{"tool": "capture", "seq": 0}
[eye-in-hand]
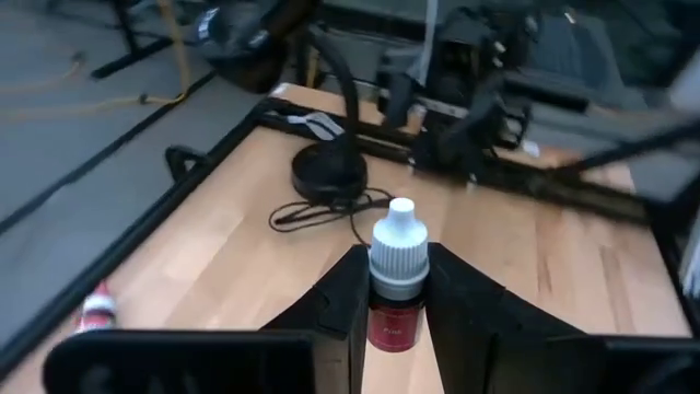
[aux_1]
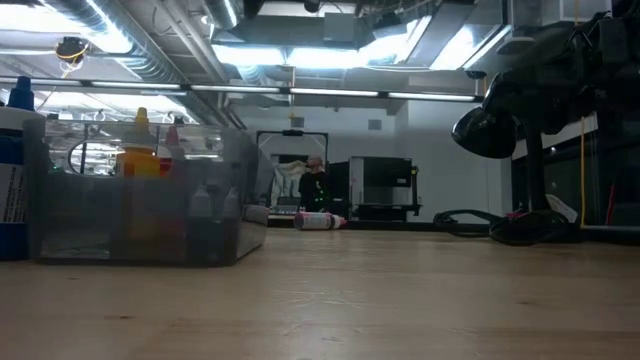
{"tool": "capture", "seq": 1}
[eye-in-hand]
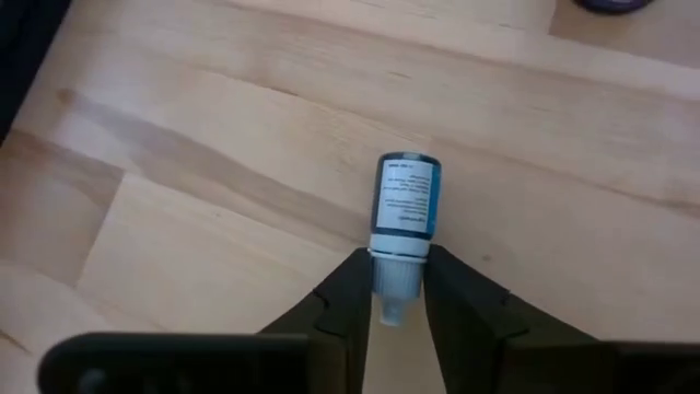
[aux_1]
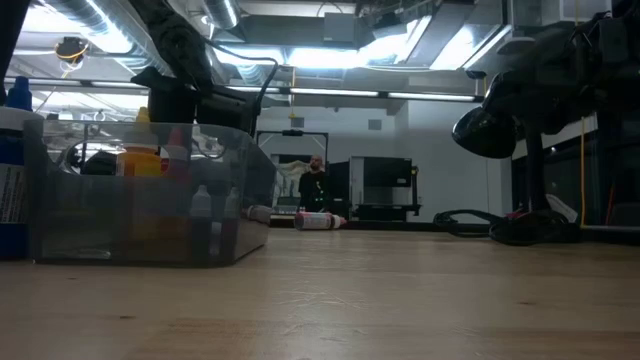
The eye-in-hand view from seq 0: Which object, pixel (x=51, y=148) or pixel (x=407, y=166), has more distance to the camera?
pixel (x=51, y=148)

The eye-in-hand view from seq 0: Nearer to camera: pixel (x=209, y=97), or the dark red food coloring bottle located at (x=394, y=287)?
the dark red food coloring bottle located at (x=394, y=287)

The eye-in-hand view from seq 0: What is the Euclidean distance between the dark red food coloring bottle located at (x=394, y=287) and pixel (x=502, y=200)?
0.578 metres

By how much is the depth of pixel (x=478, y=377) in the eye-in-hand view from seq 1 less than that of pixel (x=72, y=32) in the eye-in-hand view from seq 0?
2.670 metres

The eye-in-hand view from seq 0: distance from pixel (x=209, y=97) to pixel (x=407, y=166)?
2.036 metres

